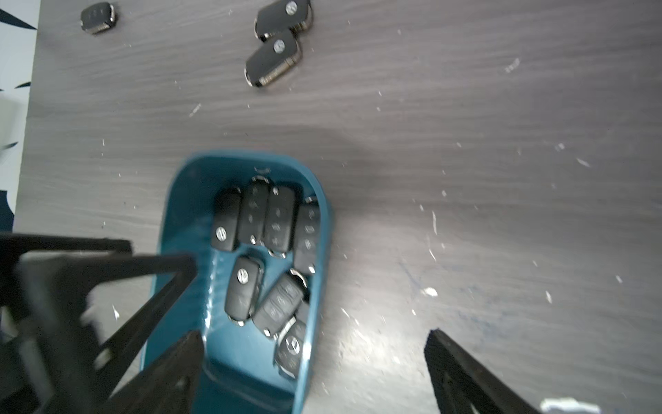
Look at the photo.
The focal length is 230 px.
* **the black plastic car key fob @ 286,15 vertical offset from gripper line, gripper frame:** up by 150 millimeters
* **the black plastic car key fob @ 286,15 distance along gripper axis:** 247 millimeters
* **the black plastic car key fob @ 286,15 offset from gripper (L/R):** left by 40 millimeters
